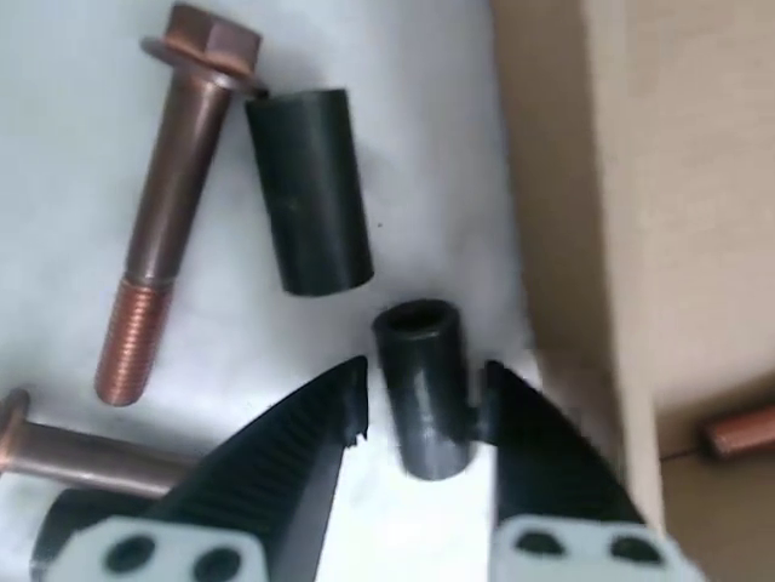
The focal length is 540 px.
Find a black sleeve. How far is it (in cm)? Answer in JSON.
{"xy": [419, 363], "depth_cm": 11.2}
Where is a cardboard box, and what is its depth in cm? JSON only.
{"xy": [604, 182], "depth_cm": 7.9}
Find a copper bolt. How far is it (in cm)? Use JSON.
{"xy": [177, 194], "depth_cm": 9.5}
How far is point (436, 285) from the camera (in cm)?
11.7
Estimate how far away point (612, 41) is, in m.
0.073
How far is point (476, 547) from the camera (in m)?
0.142
